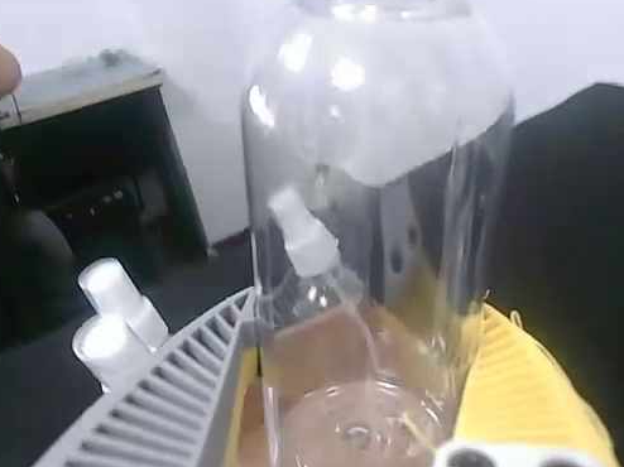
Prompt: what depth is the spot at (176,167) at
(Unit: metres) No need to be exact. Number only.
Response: 1.72

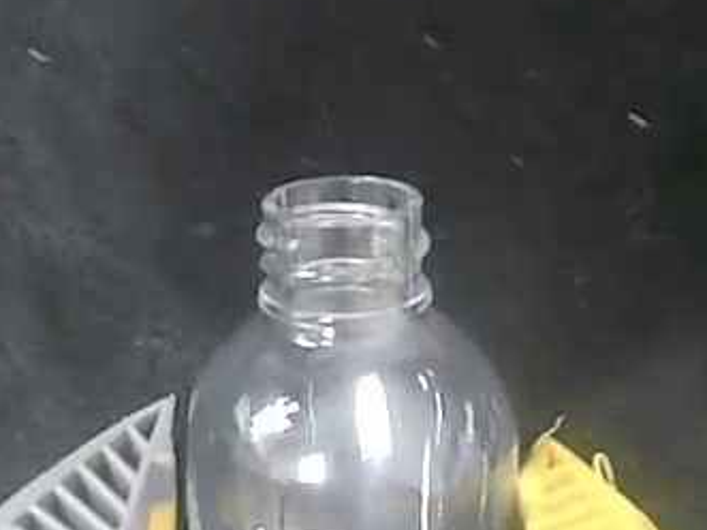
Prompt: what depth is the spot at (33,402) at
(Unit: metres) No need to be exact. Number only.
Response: 0.14

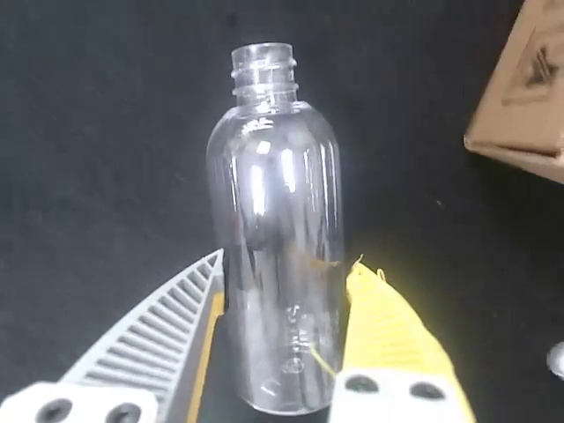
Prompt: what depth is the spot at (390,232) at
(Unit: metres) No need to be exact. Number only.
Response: 0.16

